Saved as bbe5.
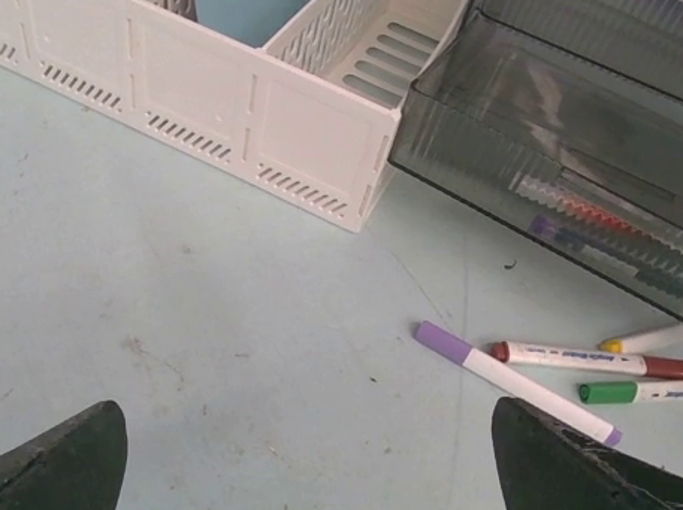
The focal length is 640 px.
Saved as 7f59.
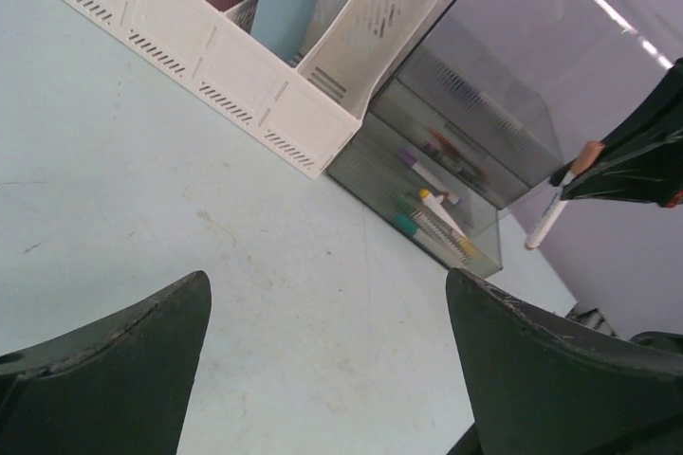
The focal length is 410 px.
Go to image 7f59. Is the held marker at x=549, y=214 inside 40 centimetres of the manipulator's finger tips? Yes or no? yes
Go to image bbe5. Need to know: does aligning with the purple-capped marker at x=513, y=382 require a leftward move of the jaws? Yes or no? no
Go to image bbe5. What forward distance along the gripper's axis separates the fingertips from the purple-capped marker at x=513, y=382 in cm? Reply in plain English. 12.4 centimetres more.
